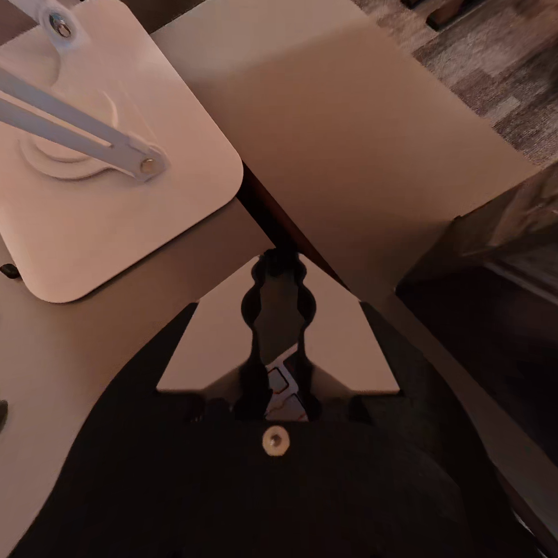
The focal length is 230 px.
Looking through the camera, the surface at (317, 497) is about 1.6 in away.
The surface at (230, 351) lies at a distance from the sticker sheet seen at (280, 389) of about 3.3 in.
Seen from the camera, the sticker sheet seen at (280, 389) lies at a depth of 5.6 in.
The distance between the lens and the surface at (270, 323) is 6.0 in.
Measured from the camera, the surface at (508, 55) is 42.1 in away.
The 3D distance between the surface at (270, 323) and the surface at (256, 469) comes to 4.2 in.
